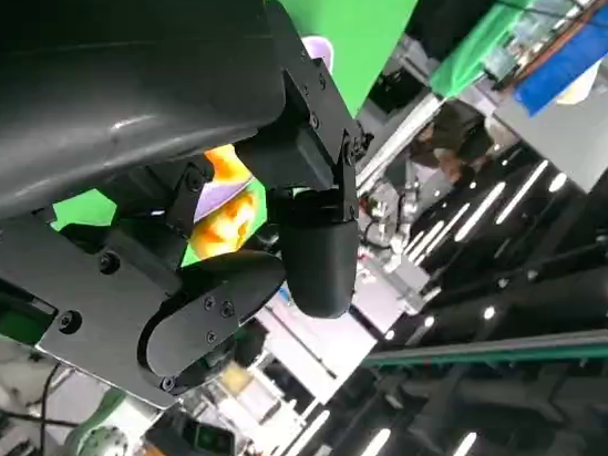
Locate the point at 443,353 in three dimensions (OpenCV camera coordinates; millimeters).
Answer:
(1384, 1255, 4332)

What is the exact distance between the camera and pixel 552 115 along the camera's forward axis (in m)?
1.310

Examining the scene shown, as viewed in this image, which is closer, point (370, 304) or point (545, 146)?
point (545, 146)

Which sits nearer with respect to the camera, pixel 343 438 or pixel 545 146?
pixel 545 146

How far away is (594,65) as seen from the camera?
87.4 centimetres

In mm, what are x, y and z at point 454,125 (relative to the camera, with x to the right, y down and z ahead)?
(1058, -723, 3100)

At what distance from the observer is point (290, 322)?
3544 millimetres

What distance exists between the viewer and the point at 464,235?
215.51 inches

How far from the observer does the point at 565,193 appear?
4.592 m

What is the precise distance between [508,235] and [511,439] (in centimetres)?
268.0

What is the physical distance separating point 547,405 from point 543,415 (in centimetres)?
21.0

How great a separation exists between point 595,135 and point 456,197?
168.07 inches

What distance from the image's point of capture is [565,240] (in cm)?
412.1

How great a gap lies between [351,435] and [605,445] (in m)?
2.816

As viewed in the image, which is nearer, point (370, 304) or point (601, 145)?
point (601, 145)

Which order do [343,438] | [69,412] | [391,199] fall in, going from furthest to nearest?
[343,438]
[391,199]
[69,412]

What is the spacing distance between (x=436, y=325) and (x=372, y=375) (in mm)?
1016

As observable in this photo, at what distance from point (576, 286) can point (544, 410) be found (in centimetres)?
107.3

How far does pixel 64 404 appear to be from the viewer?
6.731 ft

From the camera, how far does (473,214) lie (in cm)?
540.3

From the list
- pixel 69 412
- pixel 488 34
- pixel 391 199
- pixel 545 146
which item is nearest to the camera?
pixel 488 34

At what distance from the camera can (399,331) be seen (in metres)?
5.365

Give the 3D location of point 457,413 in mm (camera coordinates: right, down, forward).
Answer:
(1365, 1654, 3848)
